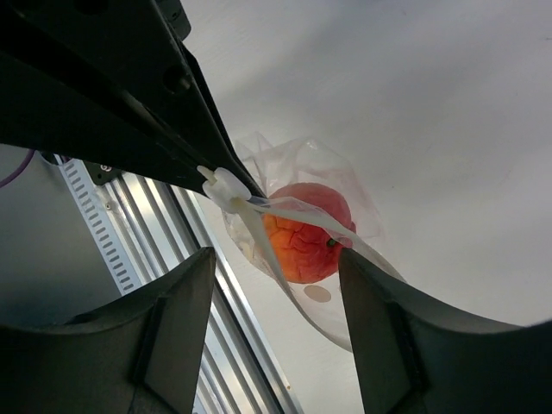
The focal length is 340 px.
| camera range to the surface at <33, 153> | 47.1 cm |
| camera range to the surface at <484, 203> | 33.3 cm |
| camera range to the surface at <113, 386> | 6.2 cm |
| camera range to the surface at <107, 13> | 7.0 cm |
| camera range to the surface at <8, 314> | 53.9 cm |
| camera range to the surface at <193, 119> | 10.8 cm |
